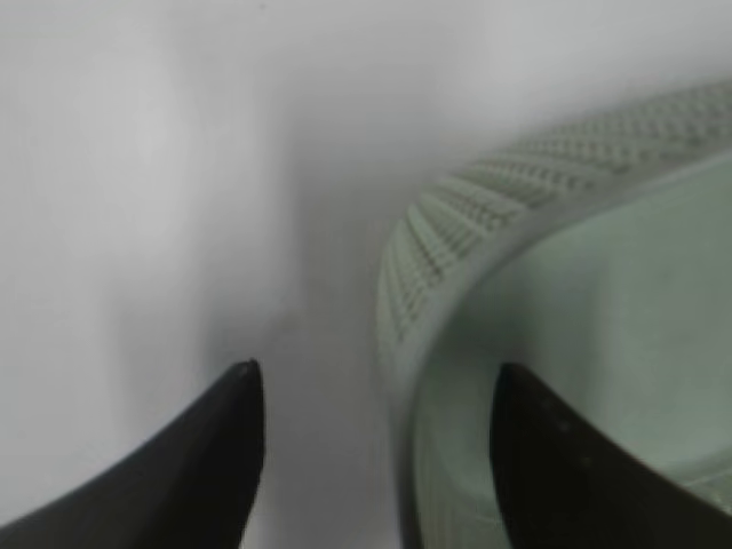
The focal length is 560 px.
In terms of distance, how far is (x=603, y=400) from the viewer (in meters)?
0.157

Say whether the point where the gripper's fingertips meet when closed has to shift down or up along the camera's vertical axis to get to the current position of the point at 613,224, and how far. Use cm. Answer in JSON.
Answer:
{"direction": "up", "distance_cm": 4.1}

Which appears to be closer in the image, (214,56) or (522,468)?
(522,468)

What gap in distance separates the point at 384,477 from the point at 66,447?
0.103m

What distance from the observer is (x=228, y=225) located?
16.5cm

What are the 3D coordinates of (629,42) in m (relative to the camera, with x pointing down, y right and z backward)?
(-0.061, 0.074, -0.160)

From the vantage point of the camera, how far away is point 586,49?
0.524 ft

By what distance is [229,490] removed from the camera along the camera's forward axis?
0.094 m

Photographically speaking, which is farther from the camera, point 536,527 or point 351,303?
point 351,303

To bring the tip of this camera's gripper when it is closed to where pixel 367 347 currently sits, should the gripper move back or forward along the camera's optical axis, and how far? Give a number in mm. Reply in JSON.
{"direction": "forward", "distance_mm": 59}

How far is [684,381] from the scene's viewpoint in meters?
0.160

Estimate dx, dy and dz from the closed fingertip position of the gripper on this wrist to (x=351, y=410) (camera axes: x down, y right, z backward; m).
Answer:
(0.017, -0.008, -0.064)

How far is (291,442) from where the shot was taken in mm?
186

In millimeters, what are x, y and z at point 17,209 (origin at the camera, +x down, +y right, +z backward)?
(-14, -98, -158)

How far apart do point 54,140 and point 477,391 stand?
5.30 inches

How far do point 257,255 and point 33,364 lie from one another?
76 mm

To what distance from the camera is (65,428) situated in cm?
17.8

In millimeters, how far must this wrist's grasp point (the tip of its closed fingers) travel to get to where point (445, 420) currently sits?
43

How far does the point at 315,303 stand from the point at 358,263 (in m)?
0.019

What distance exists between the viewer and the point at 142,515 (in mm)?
67

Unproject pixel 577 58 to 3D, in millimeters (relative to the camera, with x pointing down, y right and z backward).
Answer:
(-57, 59, -160)

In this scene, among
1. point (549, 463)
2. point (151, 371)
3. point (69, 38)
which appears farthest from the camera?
point (151, 371)

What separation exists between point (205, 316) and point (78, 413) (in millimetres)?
51

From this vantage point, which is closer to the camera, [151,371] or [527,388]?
[527,388]

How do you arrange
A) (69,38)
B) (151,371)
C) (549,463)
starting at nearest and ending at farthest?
1. (549,463)
2. (69,38)
3. (151,371)

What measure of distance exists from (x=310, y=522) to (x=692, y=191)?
15.7 centimetres

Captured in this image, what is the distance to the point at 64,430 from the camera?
0.584 ft
